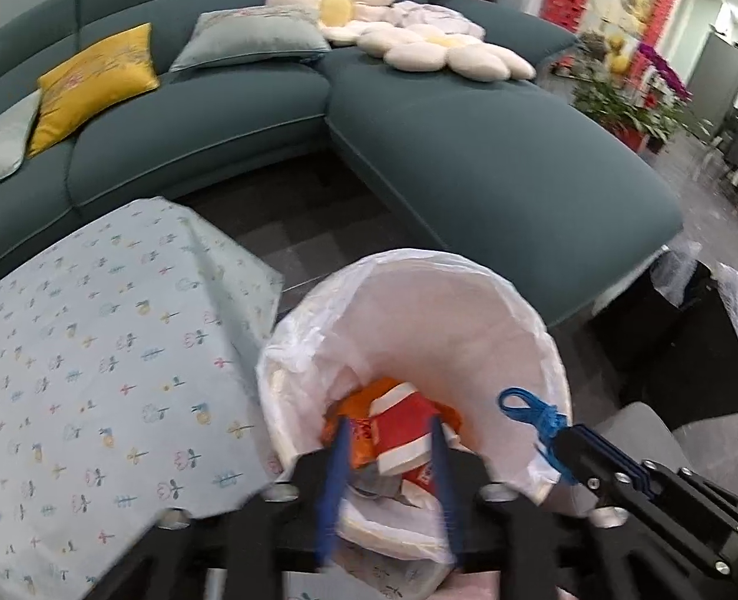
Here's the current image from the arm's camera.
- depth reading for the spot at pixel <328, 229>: 40.8 inches.
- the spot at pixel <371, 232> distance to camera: 40.8 inches.
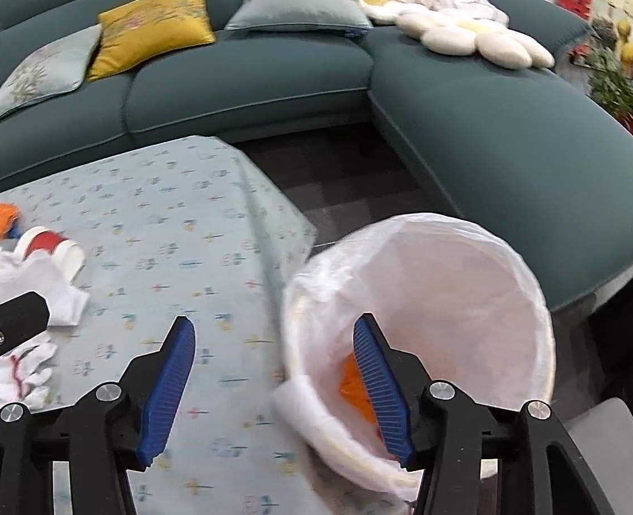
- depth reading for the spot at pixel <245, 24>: 33.9 inches.
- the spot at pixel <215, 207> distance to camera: 15.6 inches.
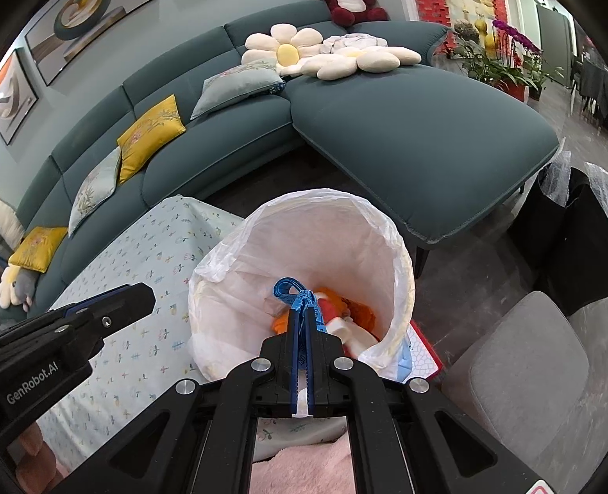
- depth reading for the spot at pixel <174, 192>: 33.2 inches.
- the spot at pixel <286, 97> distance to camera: 34.9 inches.
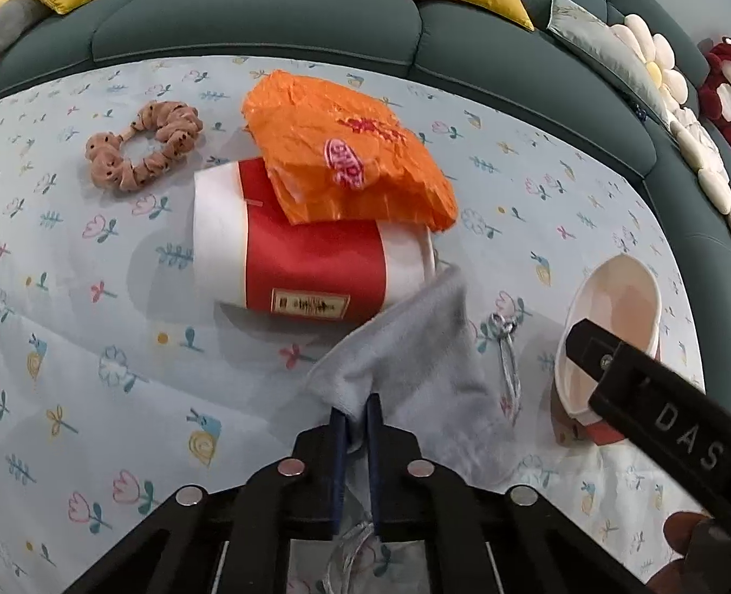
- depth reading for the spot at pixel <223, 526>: 2.3 inches.
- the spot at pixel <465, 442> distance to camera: 4.8 inches.
